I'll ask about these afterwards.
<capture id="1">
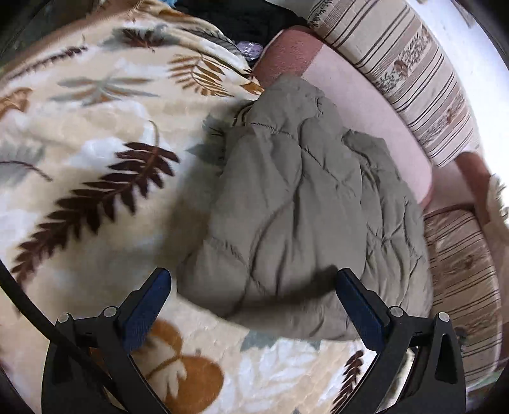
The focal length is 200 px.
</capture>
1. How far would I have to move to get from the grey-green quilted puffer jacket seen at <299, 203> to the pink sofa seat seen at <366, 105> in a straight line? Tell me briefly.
Close to 46.2 cm.
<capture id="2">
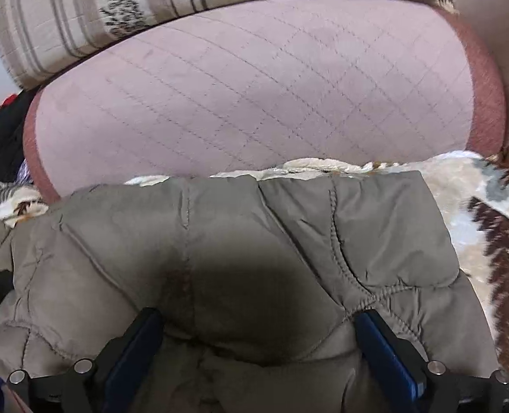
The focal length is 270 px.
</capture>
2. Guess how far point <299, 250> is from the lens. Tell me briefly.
Close to 12.1 cm.
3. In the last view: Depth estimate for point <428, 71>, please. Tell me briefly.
Estimated at 23.2 cm.
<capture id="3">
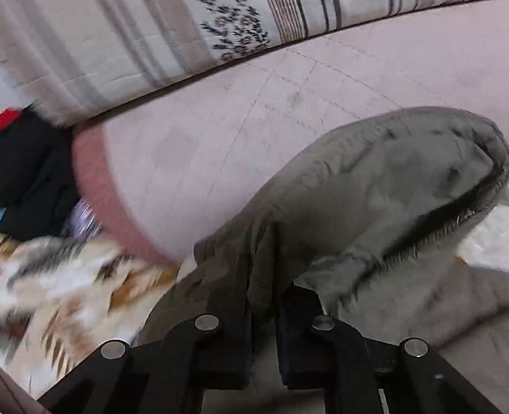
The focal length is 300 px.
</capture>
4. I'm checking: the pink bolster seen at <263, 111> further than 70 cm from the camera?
no
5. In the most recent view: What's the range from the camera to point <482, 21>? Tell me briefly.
That's 23.8 cm.
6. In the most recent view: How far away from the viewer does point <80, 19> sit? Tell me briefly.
Roughly 21.7 cm.
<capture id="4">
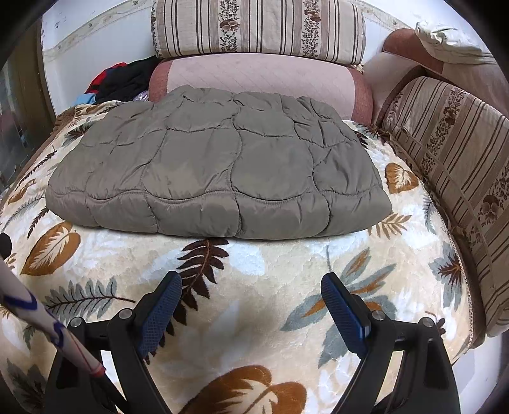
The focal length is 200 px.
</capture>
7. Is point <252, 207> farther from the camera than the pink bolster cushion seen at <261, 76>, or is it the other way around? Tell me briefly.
The pink bolster cushion seen at <261, 76> is farther.
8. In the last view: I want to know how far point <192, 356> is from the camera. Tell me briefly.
Close to 15.7 cm.
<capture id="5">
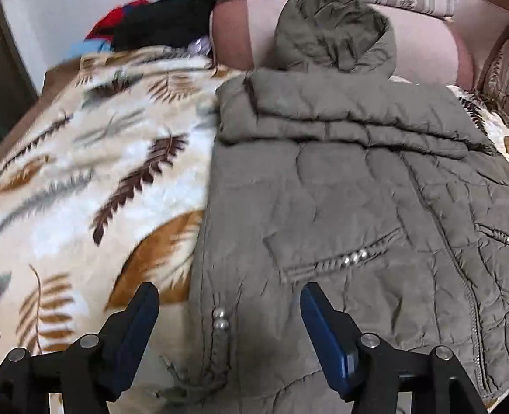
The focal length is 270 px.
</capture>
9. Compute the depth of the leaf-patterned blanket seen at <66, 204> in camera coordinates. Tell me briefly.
Its depth is about 32.4 cm.
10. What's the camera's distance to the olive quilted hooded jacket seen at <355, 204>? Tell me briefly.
27.2 cm or so.
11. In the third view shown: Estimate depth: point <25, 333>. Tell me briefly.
38.8 cm from the camera.
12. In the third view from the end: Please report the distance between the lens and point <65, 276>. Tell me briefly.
About 41.0 cm from the camera.
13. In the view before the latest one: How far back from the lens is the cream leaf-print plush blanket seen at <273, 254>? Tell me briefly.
Roughly 24.8 cm.
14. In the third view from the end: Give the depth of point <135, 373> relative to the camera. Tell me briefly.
That's 6.5 cm.
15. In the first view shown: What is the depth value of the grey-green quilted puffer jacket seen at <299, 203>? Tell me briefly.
The camera is 12.3 cm from the grey-green quilted puffer jacket seen at <299, 203>.
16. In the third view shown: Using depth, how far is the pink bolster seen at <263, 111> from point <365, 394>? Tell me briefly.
28.0 cm or so.
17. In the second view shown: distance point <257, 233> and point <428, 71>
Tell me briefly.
Around 28.7 cm, point to point.
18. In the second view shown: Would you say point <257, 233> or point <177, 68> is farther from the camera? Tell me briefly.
Point <177, 68>, by depth.
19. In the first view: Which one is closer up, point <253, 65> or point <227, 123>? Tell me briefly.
Pretty sure it's point <227, 123>.
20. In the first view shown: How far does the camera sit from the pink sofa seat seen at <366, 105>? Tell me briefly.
The pink sofa seat seen at <366, 105> sits about 38.9 cm away.
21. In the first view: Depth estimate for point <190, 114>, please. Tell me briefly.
It's 22.2 cm away.
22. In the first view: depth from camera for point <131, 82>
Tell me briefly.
About 19.3 cm.
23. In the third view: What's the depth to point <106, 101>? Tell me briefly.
It's 29.8 cm away.
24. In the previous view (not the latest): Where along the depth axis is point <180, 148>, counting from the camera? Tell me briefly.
Around 20.6 cm.
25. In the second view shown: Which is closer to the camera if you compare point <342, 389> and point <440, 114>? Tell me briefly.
The closer one is point <342, 389>.
